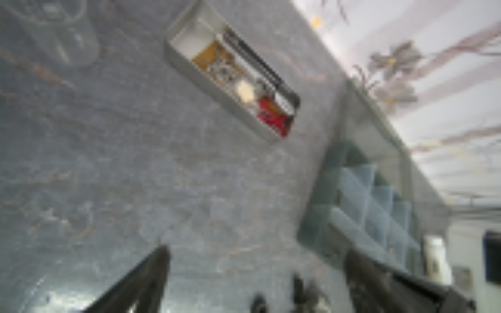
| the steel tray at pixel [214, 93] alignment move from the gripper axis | left by 2.1 in, then up by 2.0 in |
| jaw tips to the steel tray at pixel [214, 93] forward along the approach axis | 7.1 in |
